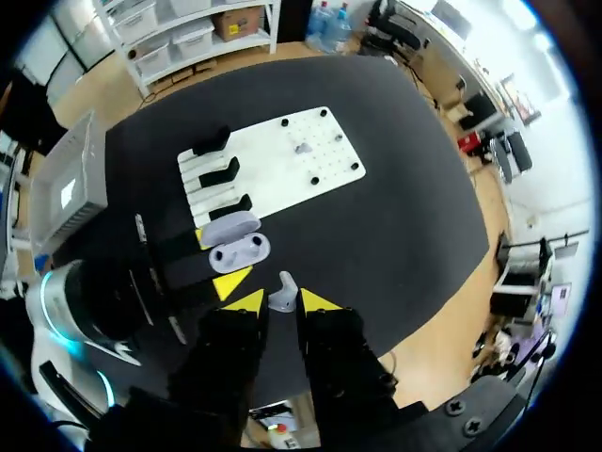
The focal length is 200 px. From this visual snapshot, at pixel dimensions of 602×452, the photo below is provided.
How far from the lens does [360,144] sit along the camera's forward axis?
13.41 inches

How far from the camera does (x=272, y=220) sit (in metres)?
0.30

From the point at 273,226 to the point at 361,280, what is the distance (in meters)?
0.17

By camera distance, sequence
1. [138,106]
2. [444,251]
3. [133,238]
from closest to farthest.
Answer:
[133,238]
[444,251]
[138,106]

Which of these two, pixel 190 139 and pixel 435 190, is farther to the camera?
pixel 435 190

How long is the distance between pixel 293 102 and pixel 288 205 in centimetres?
21.1

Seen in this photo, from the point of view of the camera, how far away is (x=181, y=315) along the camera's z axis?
0.26 metres

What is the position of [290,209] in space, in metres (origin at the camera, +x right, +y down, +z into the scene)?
(0.001, -0.016, 0.308)

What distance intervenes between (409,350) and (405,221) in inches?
45.44

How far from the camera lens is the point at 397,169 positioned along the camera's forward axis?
343 millimetres

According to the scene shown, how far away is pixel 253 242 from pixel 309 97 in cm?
33.4

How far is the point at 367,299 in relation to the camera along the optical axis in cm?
29.9

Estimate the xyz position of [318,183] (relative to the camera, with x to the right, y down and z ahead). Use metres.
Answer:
(0.047, -0.059, 0.314)

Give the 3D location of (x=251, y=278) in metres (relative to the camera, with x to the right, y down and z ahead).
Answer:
(-0.056, 0.088, 0.287)

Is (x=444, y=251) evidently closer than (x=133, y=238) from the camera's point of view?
No

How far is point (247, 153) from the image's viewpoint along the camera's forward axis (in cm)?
30.9

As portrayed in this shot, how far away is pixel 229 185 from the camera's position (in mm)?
298

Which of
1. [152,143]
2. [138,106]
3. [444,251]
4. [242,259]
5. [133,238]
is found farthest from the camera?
[138,106]

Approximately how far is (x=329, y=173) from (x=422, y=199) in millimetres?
211

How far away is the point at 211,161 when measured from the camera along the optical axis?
30.0 cm

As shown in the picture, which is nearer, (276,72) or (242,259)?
(242,259)

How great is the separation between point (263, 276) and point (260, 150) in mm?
201

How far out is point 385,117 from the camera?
362mm
